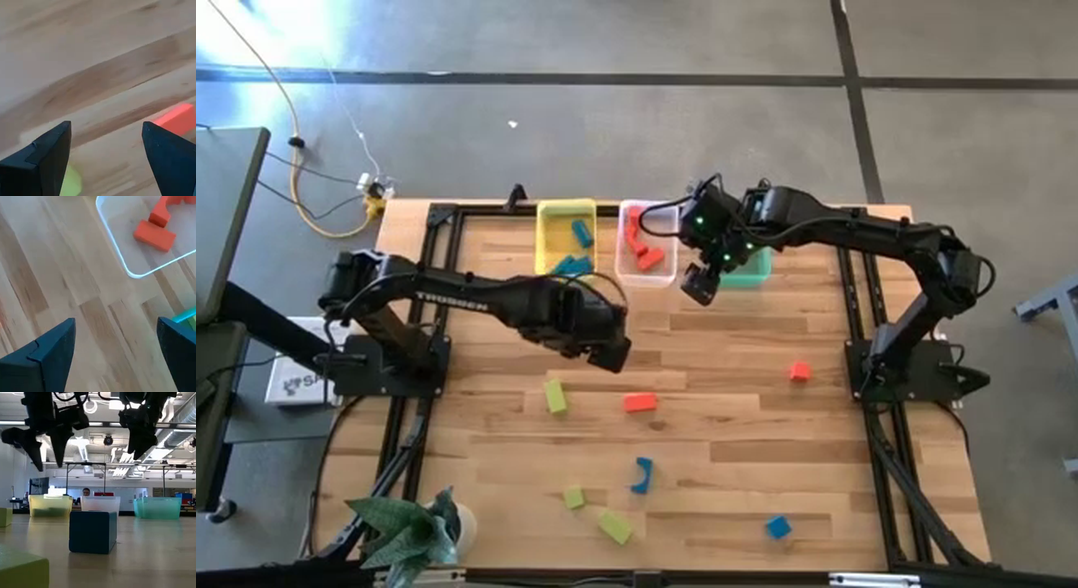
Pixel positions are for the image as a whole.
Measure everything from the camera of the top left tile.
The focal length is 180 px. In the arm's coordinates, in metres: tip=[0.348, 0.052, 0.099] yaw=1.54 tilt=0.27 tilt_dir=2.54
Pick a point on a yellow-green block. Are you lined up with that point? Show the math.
Yellow-green block: at (72, 183)
Where the gripper would land: (89, 103)
Offset right in the picture ≈ -0.024 m
Offset up in the picture ≈ -0.103 m
Picture right, in the arm's axes = (cos(yaw), sin(yaw)) = (cos(1.54), sin(1.54)) = (0.031, 1.000)
Picture up, in the arm's axes = (-sin(yaw), cos(yaw)) = (-1.000, 0.031)
Move = offset right × picture right + offset up × picture up = -0.024 × (0.031, 1.000) + (-0.103) × (-1.000, 0.031) = (0.102, -0.027) m
New position = tip + move = (0.348, 0.052) + (0.102, -0.027) = (0.450, 0.025) m
Length of the move = √(0.102² + (-0.027)²) = 0.106 m
Lined up (within 0.02 m)? 0.106 ≥ 0.02, so no
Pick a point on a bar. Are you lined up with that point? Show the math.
Bar: at (178, 118)
Where the gripper would land: (89, 103)
Offset right in the picture ≈ 0.114 m
Offset up in the picture ≈ -0.021 m
Picture right, in the arm's axes = (cos(yaw), sin(yaw)) = (cos(1.54), sin(1.54)) = (0.031, 1.000)
Picture up, in the arm's axes = (-sin(yaw), cos(yaw)) = (-1.000, 0.031)
Move = offset right × picture right + offset up × picture up = 0.114 × (0.031, 1.000) + (-0.021) × (-1.000, 0.031) = (0.025, 0.113) m
New position = tip + move = (0.348, 0.052) + (0.025, 0.113) = (0.373, 0.165) m
Length of the move = √(0.025² + 0.113²) = 0.116 m
Lined up (within 0.02 m)? 0.116 ≥ 0.02, so no
